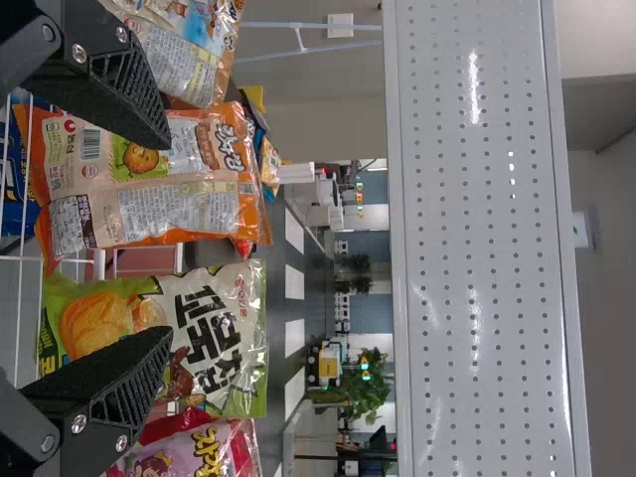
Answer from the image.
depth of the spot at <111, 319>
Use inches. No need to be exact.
15 inches
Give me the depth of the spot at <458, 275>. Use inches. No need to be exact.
16 inches
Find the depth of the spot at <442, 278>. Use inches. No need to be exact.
17 inches
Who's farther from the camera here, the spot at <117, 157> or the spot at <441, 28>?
the spot at <441, 28>
